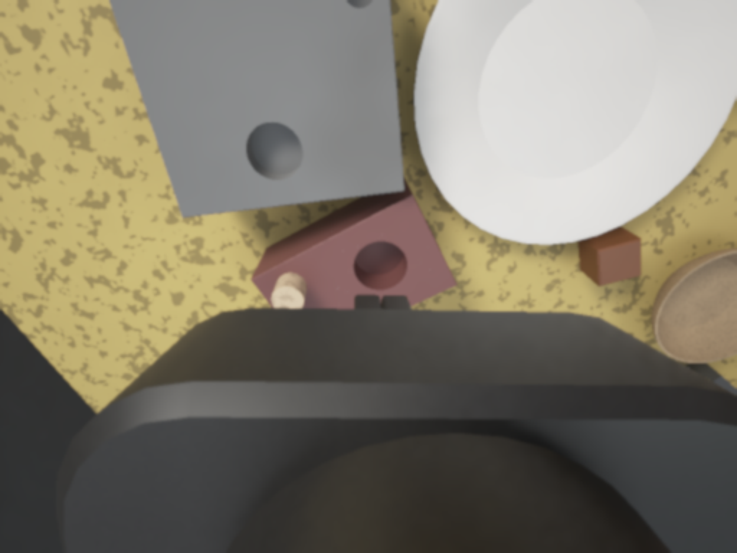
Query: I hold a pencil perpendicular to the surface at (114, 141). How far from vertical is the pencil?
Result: approximately 0 deg
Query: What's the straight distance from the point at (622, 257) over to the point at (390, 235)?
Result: approximately 152 mm
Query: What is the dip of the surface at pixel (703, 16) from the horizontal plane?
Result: approximately 19 deg
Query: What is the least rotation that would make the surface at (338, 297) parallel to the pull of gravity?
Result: approximately 90 deg
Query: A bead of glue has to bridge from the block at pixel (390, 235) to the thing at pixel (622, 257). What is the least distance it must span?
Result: approximately 92 mm
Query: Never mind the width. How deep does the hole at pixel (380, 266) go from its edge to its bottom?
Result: approximately 20 mm
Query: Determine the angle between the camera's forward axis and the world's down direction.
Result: approximately 27 deg
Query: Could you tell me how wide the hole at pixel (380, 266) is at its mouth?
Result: approximately 31 mm
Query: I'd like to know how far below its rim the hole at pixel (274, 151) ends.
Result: approximately 13 mm
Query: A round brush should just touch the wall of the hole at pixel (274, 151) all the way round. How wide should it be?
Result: approximately 27 mm
